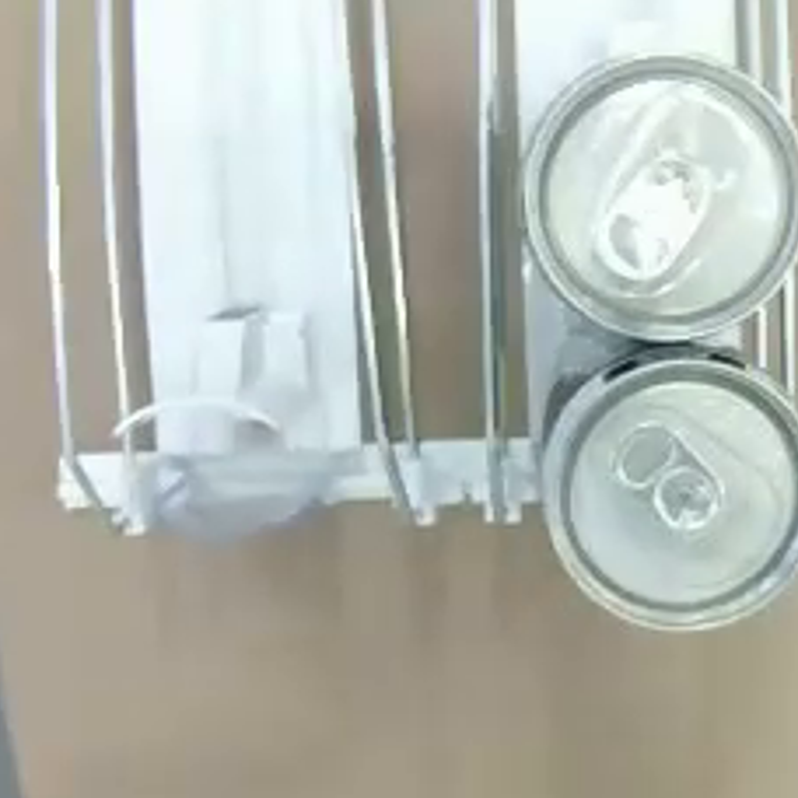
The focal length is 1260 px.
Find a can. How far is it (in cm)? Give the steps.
Location: (666, 169)
Edge pixels: (666, 57), (666, 341)
Apparent size = 341 - 57 = 284 px
True size ≈ 5.4 cm
Depth = focal length · true size / apparent size = 1260 · 5.4 / 284 = 24.0 cm
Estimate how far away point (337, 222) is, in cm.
36.7
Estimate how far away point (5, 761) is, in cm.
141.3
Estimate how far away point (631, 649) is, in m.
0.405
